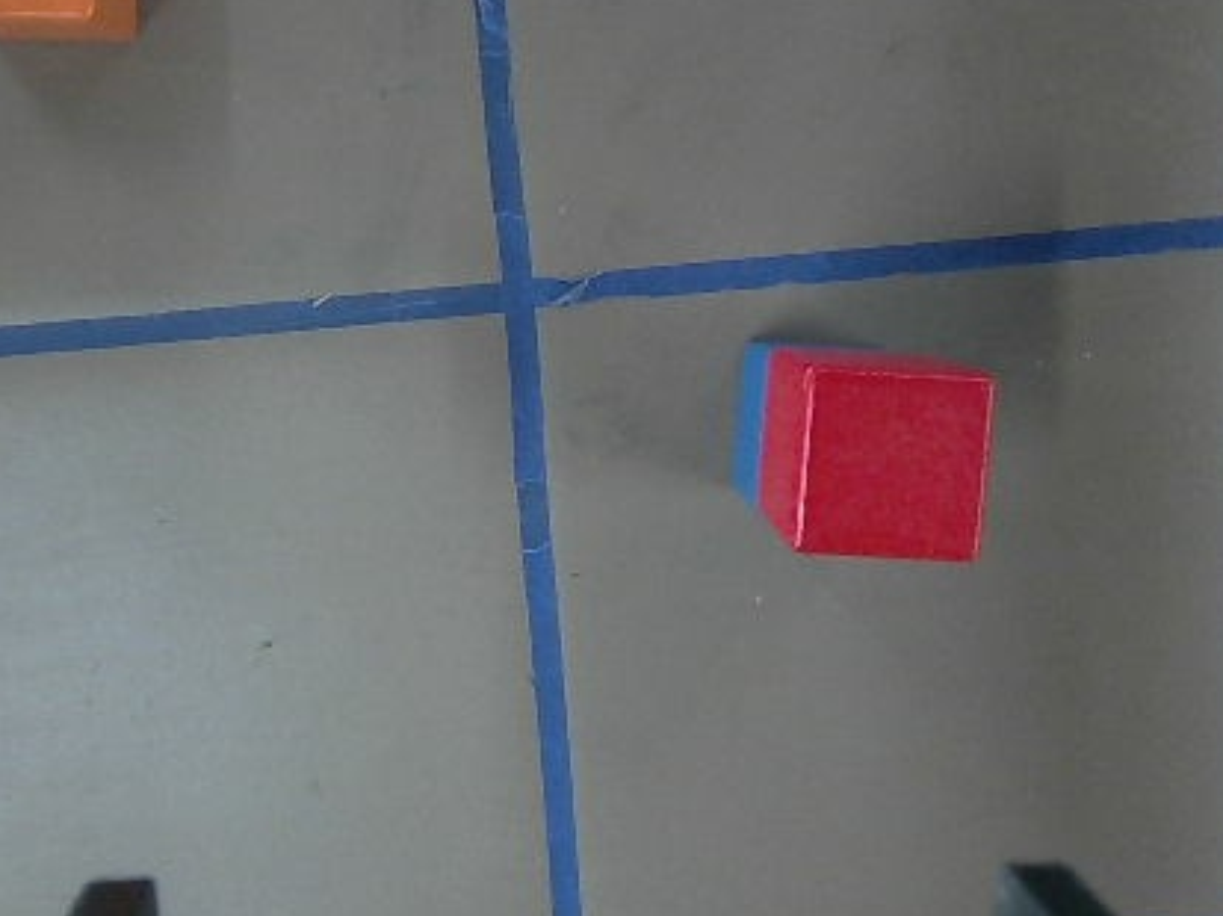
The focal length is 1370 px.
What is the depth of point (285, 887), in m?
0.473
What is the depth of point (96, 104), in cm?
43.8
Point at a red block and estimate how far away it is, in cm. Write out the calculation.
Position in the image: (878, 438)
Edges: (762, 445), (989, 465)
Apparent size = √((989 - 762)² + (465 - 445)²) = 228 px
True size ≈ 6.2 cm
Depth = focal length · true size / apparent size = 1370 · 6.2 / 228 = 37.3 cm
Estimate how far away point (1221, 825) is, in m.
0.462
